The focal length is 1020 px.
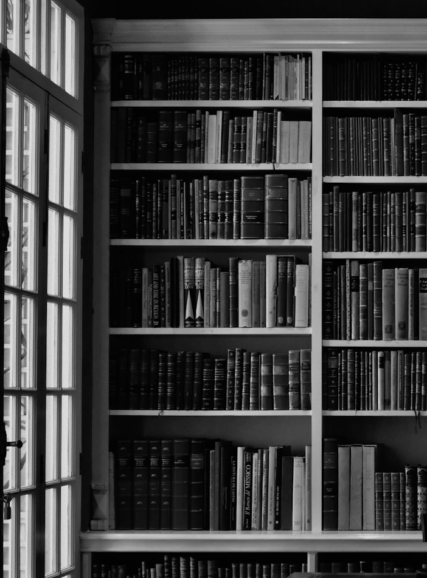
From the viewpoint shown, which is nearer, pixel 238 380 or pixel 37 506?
pixel 37 506

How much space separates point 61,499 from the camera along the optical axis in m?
3.88

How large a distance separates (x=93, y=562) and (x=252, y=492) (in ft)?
2.32

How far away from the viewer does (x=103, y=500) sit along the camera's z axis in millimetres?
4164

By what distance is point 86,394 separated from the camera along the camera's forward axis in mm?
4190

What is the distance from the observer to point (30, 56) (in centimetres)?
364

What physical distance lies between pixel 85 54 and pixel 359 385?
177 centimetres

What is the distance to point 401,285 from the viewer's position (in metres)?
4.21

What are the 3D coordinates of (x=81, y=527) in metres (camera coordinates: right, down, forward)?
(-0.53, 0.96, 4.07)

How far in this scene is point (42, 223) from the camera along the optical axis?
145 inches

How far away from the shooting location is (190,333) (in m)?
4.23

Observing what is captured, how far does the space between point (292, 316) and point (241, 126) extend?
83cm

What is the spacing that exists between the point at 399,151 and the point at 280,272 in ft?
2.32

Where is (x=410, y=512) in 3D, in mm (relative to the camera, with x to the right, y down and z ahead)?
(801, 910, 4115)

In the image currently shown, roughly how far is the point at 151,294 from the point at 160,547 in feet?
3.41

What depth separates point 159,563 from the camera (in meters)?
4.07

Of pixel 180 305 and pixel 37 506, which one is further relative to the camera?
pixel 180 305

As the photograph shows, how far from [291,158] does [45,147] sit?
3.60 feet

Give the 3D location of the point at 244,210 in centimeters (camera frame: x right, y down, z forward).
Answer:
(13, -33, 427)

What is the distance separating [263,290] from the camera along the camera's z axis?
14.0 feet
